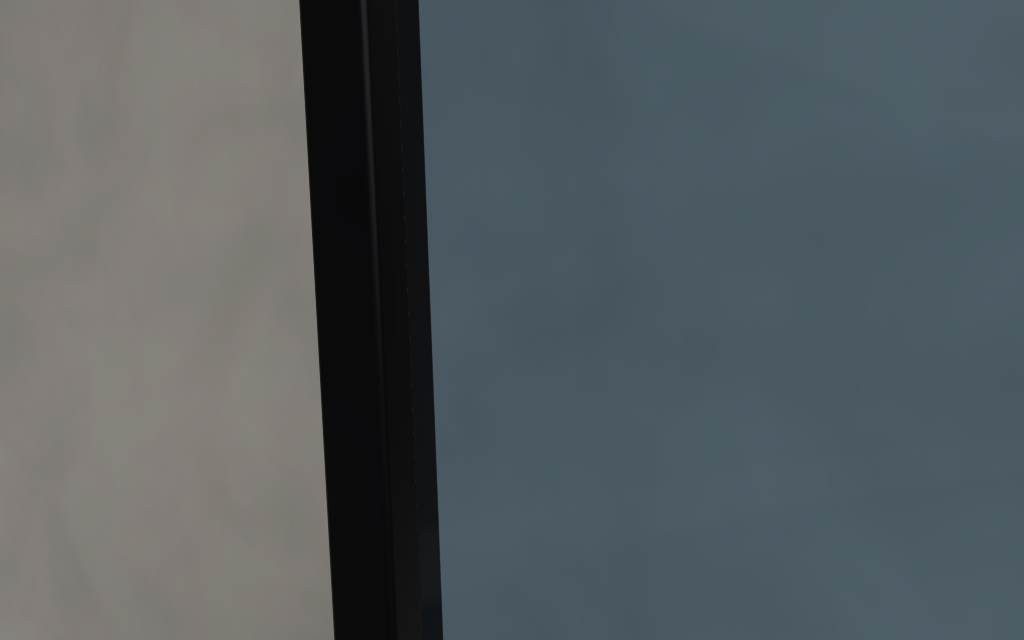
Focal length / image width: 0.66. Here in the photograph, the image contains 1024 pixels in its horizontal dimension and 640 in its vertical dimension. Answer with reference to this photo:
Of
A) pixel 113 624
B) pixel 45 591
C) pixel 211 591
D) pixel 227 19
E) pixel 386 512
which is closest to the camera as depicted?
pixel 386 512

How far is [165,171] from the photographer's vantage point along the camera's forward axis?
4.535 feet

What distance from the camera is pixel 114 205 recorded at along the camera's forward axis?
1460 mm

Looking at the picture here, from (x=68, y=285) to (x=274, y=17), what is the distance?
800 mm

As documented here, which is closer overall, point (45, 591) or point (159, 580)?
point (159, 580)

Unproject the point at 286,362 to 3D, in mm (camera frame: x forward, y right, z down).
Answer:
(1292, -417, 79)

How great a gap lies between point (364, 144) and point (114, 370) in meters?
1.371

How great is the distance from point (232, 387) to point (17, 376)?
2.350 feet

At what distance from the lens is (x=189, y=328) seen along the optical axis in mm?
1397

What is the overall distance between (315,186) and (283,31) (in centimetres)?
94.3

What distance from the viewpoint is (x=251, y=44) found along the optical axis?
4.109ft

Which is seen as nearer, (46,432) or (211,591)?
(211,591)

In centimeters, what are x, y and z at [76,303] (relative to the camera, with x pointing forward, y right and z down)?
(154.9, -96.5, -3.7)

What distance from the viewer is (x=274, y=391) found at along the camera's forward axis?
1313 millimetres

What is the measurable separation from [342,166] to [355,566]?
246mm

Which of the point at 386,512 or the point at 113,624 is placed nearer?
the point at 386,512

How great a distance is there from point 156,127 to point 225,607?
3.208 feet

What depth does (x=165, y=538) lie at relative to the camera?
1495 mm

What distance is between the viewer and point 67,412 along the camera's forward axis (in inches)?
63.14

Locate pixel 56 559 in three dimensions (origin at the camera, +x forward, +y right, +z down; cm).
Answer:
(168.2, -109.6, 57.6)

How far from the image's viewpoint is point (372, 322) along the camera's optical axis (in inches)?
16.26

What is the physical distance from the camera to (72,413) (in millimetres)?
1596

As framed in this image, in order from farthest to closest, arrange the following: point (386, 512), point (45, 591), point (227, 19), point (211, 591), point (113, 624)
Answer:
point (45, 591) → point (113, 624) → point (211, 591) → point (227, 19) → point (386, 512)
